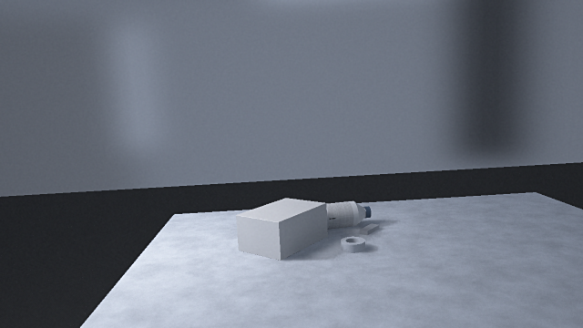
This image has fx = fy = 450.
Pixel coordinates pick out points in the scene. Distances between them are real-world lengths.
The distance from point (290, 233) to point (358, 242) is 149 mm.
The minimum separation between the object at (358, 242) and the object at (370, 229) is 72 mm.
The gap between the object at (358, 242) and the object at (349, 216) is 104 mm.
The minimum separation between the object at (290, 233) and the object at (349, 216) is 18 mm.
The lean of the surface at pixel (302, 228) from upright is 0°.
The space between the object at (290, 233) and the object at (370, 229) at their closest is 78 mm.
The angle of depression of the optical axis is 9°.
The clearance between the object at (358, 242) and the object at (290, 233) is 68 mm.
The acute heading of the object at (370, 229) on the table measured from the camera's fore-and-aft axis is 39°.
